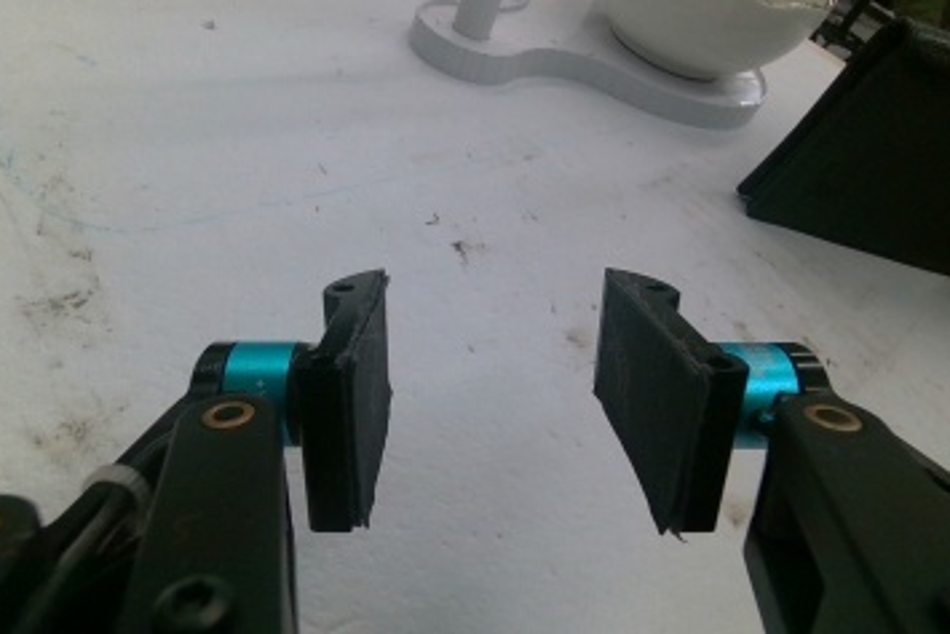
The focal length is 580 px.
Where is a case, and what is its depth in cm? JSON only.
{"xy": [892, 153], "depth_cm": 25.2}
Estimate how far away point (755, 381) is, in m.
0.079
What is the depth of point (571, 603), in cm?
13.4
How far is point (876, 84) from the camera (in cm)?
23.0
